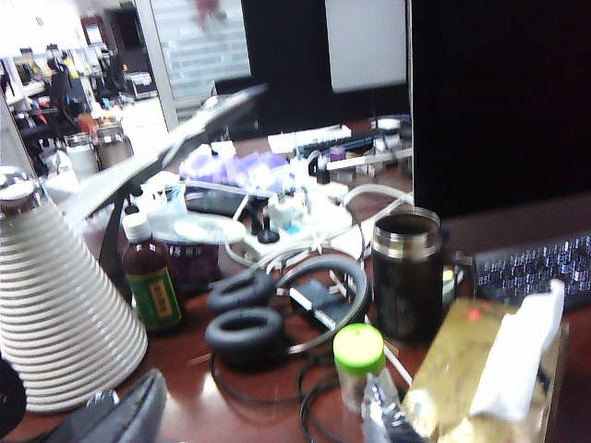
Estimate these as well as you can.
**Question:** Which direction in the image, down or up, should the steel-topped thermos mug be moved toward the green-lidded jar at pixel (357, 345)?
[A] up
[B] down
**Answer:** [B]

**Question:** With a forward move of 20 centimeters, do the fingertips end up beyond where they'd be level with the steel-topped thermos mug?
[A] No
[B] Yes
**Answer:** [A]

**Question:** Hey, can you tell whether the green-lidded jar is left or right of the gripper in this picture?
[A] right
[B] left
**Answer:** [A]

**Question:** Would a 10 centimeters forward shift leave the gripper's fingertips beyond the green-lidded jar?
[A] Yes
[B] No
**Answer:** [B]

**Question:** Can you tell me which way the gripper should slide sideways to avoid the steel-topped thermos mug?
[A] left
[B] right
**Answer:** [A]

